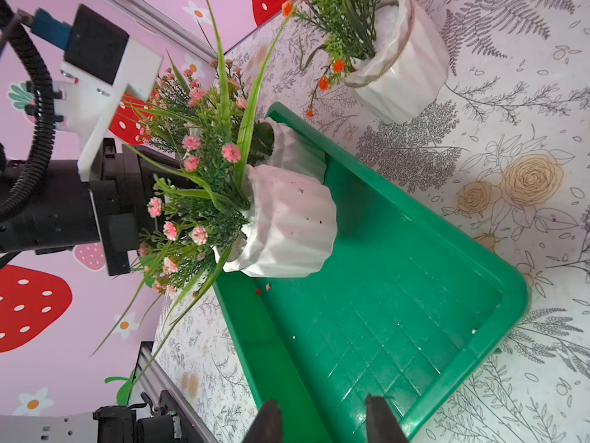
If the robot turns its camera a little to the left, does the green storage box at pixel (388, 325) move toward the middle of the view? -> no
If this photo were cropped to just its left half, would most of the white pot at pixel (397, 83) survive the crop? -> no
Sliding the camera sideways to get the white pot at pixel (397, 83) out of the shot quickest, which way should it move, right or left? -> left
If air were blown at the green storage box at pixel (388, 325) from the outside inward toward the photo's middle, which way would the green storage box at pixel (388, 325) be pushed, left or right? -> left
